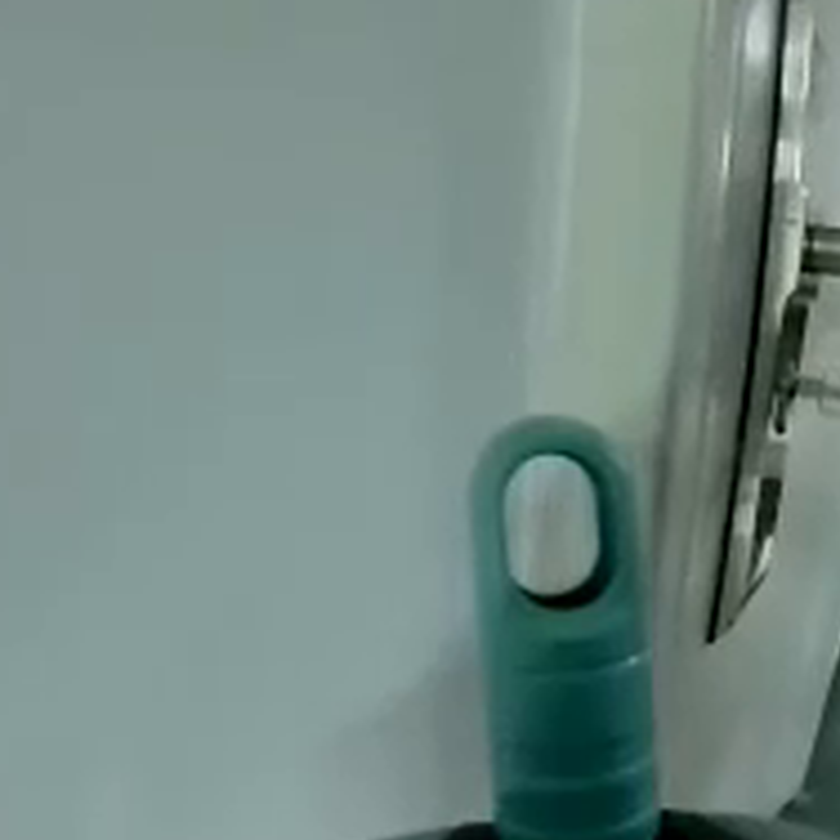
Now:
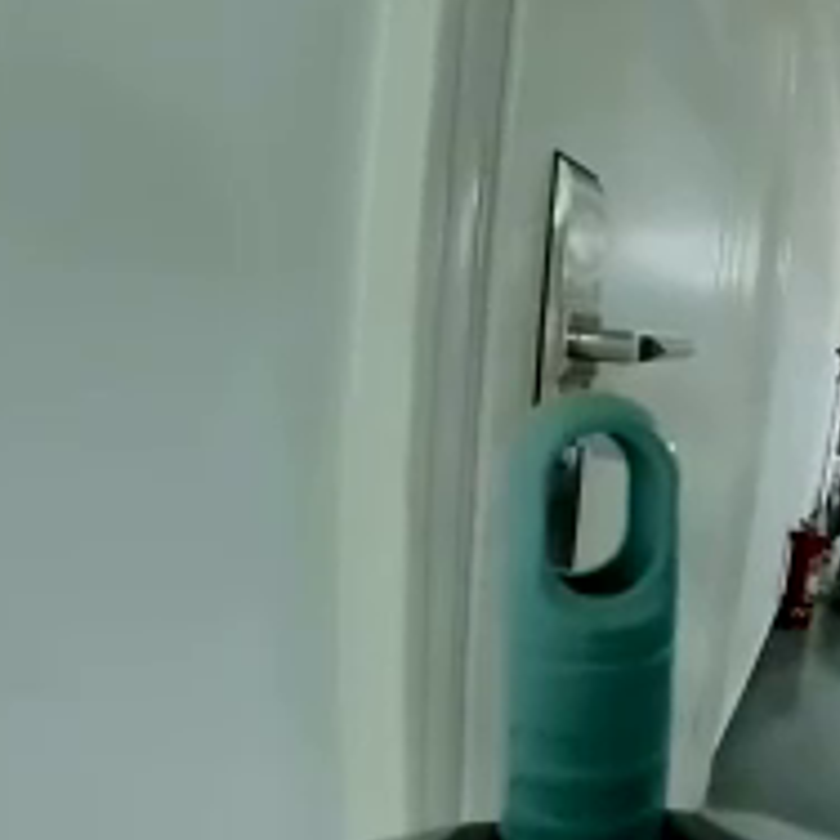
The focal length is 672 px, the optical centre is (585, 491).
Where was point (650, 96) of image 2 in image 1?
out of view
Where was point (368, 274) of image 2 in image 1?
[594, 59]
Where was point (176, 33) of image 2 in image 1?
out of view
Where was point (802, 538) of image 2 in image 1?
out of view
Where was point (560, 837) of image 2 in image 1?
on the gripper
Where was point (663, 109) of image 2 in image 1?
out of view
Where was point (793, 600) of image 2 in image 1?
out of view
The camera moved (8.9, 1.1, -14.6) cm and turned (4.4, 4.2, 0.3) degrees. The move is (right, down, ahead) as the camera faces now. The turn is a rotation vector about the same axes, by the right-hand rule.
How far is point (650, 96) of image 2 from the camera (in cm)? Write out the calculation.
In image 1: out of view, so can't triangulate
Depth by eye: about 55.4 cm
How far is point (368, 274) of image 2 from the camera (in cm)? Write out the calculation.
In image 1: (594, 59)
Lens distortion: too large to triangulate
Depth by eye: about 28.8 cm
